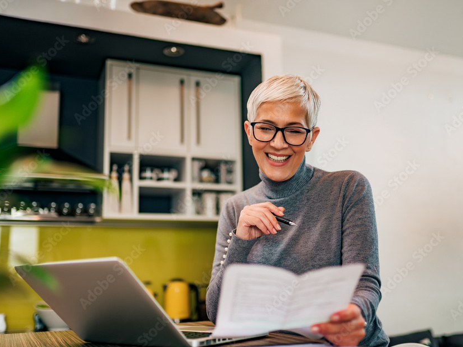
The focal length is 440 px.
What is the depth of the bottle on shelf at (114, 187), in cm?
264.5
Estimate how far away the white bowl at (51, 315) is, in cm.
236.9
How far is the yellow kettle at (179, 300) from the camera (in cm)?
282.6
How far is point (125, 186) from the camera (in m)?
2.703
